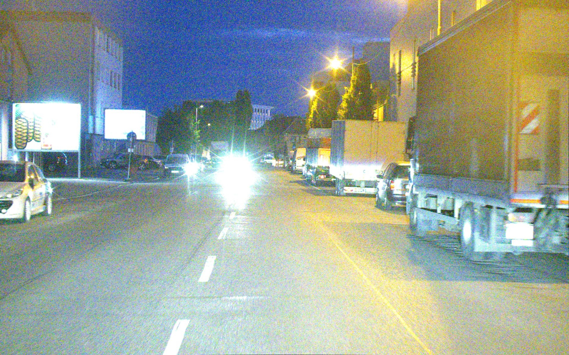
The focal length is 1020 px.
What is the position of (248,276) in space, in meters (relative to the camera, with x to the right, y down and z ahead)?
(-0.44, 1.32, 13.10)

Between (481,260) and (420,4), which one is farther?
(420,4)

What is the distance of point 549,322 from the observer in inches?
375

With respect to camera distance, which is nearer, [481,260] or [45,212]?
[481,260]

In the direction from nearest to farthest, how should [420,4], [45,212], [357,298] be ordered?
[357,298] < [45,212] < [420,4]

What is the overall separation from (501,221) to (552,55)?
2.36 m

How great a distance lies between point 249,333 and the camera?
8.81 metres

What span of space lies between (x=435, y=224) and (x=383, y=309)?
10.7m

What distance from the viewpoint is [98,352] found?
784cm

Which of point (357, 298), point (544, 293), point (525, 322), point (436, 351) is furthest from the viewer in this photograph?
point (544, 293)

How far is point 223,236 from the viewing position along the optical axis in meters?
19.4

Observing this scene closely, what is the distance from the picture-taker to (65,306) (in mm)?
10214

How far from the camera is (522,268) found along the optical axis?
15.0 meters

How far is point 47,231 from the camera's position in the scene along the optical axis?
2094 centimetres

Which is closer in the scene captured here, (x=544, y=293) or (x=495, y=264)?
(x=544, y=293)

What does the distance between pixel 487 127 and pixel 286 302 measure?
593cm

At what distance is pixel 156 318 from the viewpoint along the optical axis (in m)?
9.46

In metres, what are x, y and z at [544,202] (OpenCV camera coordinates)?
(3.46, 0.38, 13.42)

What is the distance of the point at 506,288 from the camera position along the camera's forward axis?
12338 mm

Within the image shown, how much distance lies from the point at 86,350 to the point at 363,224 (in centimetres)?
1777

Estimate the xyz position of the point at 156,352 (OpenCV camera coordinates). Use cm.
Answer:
(-97, 137, 780)

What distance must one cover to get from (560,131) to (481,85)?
2569 millimetres

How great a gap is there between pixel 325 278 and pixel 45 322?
4.52 meters
